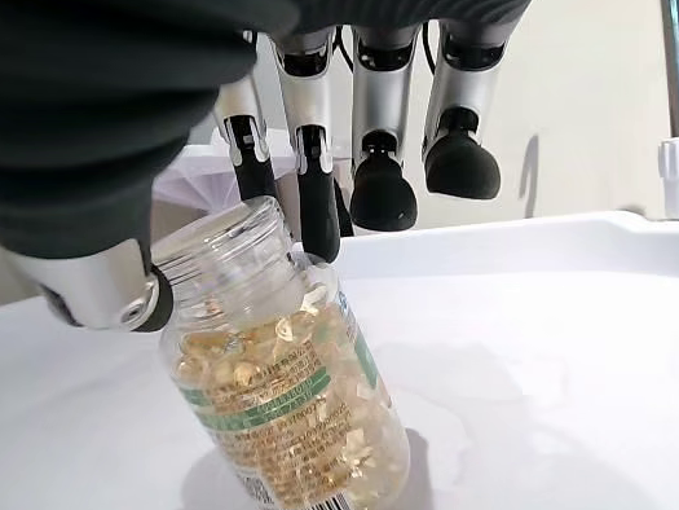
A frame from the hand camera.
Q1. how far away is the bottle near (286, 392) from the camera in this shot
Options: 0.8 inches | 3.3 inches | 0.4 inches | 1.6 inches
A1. 3.3 inches

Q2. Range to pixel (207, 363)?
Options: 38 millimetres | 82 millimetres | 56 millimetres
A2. 82 millimetres

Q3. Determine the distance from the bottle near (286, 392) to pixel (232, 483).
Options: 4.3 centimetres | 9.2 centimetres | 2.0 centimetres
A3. 9.2 centimetres

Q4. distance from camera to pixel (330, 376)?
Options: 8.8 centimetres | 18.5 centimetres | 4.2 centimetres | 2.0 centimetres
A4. 8.8 centimetres

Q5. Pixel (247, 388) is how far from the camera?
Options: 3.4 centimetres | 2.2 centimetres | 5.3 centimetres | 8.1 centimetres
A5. 8.1 centimetres

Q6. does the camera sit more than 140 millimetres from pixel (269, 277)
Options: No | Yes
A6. No

